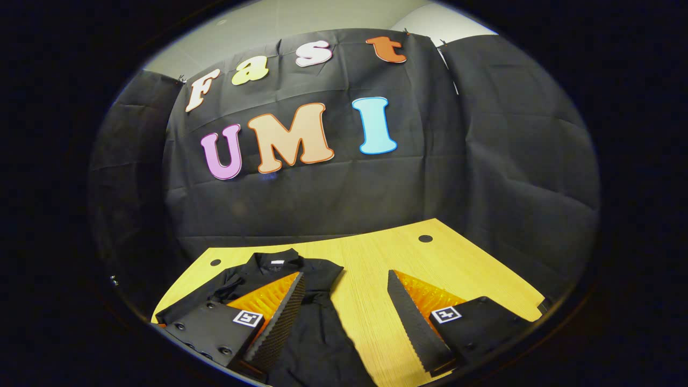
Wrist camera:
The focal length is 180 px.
Prompt: Can you tell if the smooth yellow wooden table located at <430, 263> is closer to the camera than the garment located at <315, 333>?
Response: no

Prompt: For the spot at pixel <310, 251> and the spot at pixel <346, 283>, which is farther from the camera? Reply in plain English.
Response: The spot at pixel <310, 251> sits farther back.

Prompt: what depth is the spot at pixel <444, 222> at
Give it in inches. Reply in plain English.
Response: Around 31.4 in.

